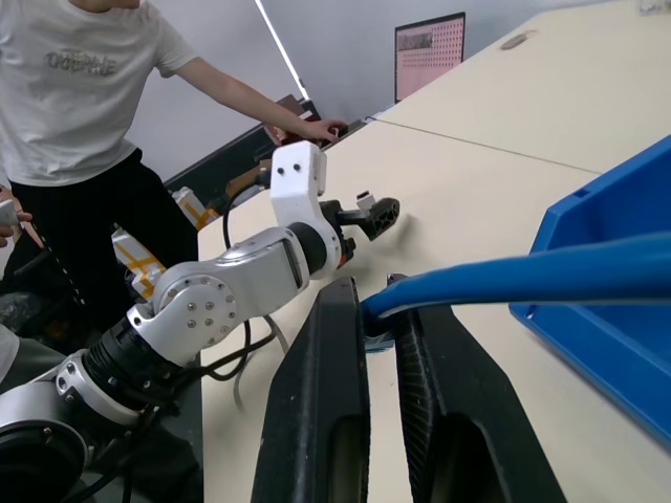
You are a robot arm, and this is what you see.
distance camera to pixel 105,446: 28.1 cm
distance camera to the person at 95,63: 88.6 cm
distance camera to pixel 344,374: 6.4 cm
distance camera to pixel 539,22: 69.2 cm
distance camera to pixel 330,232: 33.9 cm
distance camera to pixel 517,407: 6.1 cm
